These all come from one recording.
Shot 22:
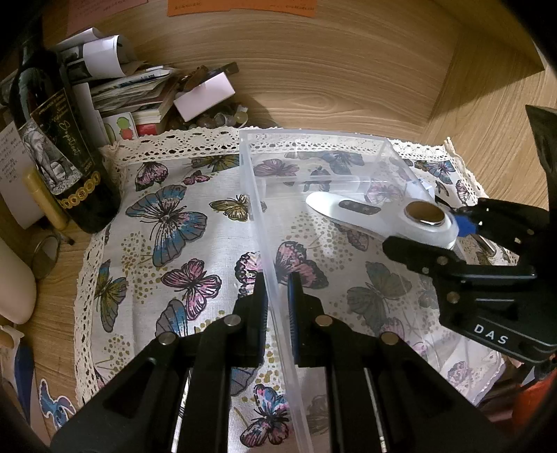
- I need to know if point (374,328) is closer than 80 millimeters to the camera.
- no
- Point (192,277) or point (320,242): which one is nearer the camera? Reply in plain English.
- Point (192,277) is the nearer one.
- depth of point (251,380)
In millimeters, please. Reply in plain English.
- Maybe 121 millimeters.
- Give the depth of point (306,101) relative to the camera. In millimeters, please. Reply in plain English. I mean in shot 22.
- About 313 millimeters.
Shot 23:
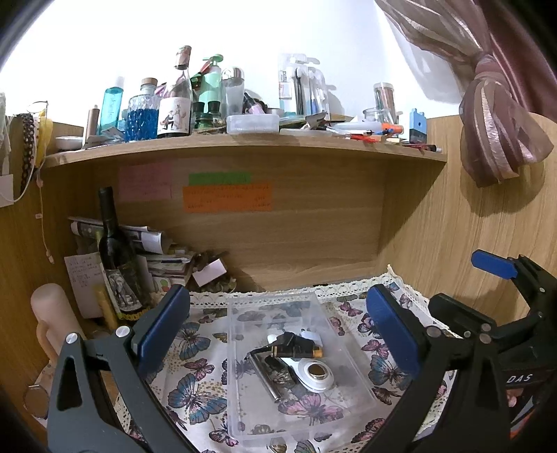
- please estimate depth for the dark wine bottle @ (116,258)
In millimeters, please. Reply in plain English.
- Roughly 277 millimeters from the viewpoint.
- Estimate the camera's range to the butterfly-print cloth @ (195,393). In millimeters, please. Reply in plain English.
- About 217 millimeters.
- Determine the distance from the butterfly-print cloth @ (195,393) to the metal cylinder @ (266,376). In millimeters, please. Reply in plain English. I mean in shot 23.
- I'd say 110 millimeters.
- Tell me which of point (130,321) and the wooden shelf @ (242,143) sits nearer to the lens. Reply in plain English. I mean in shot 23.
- I'd say the wooden shelf @ (242,143).
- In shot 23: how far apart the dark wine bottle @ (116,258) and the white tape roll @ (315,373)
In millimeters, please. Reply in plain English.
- approx 353 millimeters
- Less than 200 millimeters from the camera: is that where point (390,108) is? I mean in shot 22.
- no
